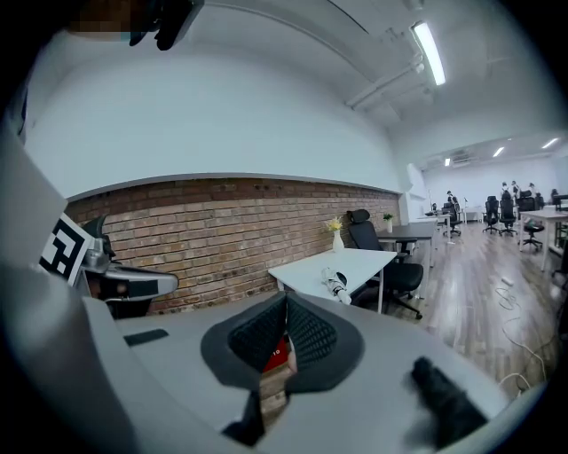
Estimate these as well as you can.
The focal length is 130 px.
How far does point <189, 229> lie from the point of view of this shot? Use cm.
about 73.7 centimeters
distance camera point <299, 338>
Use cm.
about 7.8 centimeters
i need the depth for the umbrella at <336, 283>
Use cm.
about 51.3 centimeters
